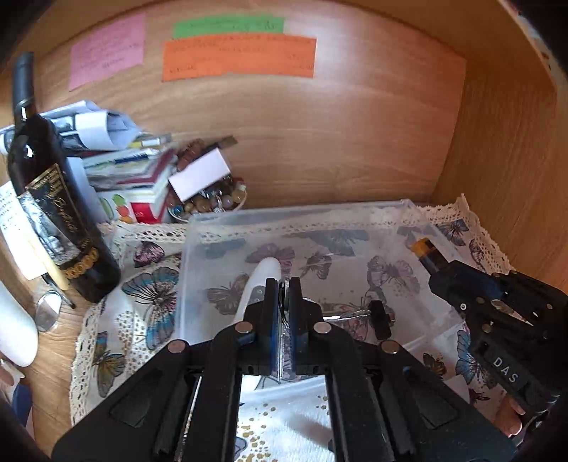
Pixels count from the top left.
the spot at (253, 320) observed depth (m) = 0.086
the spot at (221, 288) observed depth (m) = 0.213
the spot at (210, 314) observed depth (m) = 0.188
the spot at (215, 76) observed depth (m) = 0.223
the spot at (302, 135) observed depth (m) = 0.299
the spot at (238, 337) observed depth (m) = 0.072
